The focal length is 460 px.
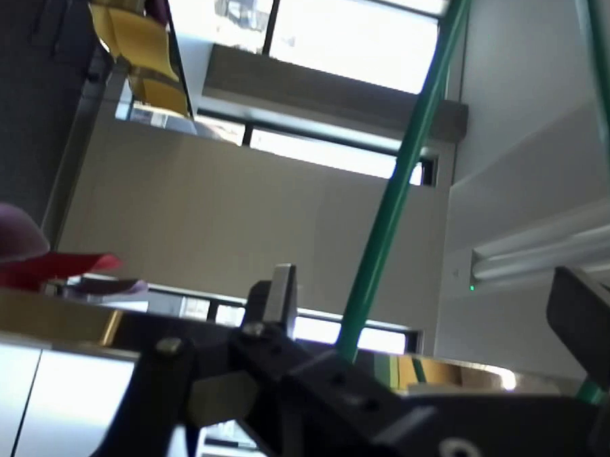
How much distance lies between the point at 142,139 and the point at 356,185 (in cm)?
167.1

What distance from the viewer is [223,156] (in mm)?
3621

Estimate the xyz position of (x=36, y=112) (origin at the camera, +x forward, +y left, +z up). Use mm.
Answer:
(2695, 1505, 657)

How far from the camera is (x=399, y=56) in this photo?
4.351 metres

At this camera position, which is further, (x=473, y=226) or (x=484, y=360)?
(x=473, y=226)

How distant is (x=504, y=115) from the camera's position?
10.063 ft

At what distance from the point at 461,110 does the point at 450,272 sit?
1857 millimetres

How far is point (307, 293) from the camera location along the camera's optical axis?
137.39 inches

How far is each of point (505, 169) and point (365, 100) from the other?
1.860 m

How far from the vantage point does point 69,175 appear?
3308 millimetres

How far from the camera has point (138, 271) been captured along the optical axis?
134.60 inches

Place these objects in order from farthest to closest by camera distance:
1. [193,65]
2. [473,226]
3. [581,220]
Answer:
[193,65] → [473,226] → [581,220]

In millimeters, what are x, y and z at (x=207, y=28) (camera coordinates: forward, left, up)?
(3171, 657, 1360)

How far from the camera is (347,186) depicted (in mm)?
3657

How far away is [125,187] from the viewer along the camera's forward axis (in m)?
3.506

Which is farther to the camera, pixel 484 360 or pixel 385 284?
pixel 385 284

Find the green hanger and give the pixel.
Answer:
(380, 239)

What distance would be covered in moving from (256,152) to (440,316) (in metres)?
1.938
